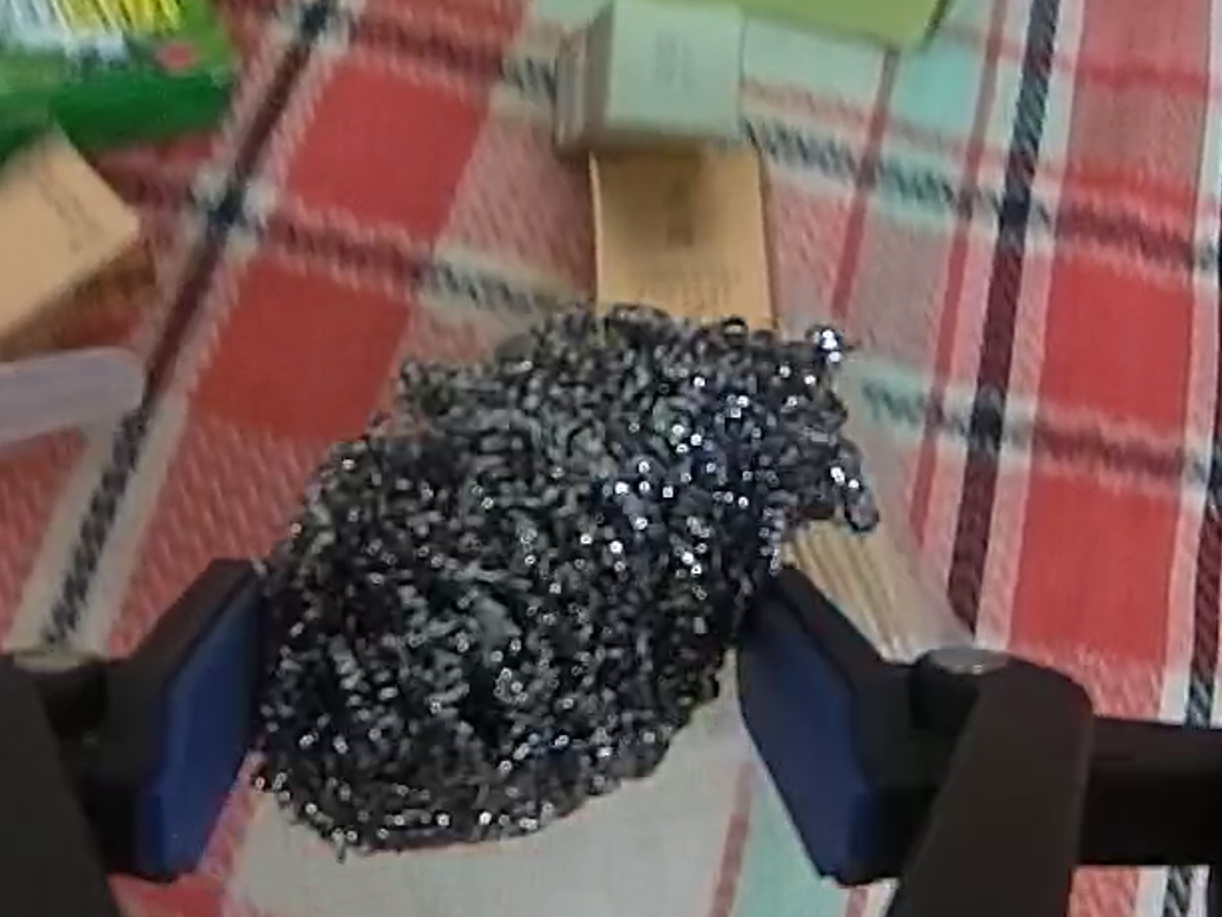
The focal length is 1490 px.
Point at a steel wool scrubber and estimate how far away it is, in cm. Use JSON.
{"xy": [546, 580], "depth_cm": 12.4}
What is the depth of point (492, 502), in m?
0.128
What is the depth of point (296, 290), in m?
0.283
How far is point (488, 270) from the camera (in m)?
0.288
